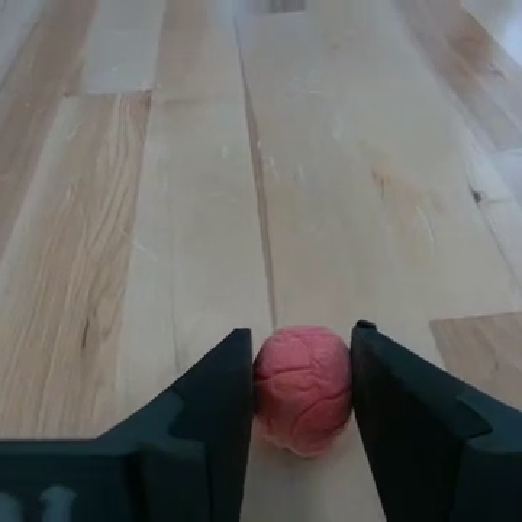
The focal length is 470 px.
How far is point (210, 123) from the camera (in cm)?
20.6
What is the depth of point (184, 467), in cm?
4.7
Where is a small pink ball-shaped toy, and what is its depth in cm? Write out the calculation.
Position in the image: (303, 357)
Endpoints: (303, 326), (303, 456)
Span in pixels = 456 - 326 = 130 px
Physical span ≈ 2.8 cm
Depth = focal length * physical span / span in pixels = 470 * 2.8 / 130 = 10.1 cm
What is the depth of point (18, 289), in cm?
14.9
